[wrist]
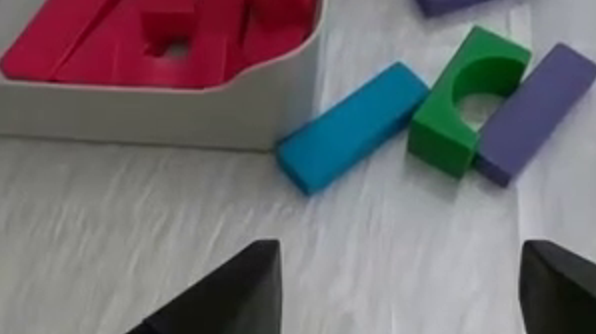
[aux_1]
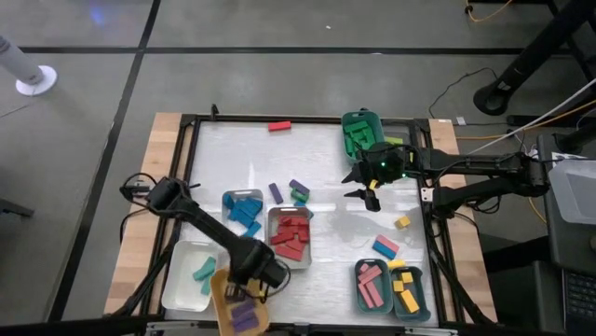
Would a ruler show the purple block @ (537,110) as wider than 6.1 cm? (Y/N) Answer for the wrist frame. N
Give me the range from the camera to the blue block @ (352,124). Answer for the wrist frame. 29.8 cm
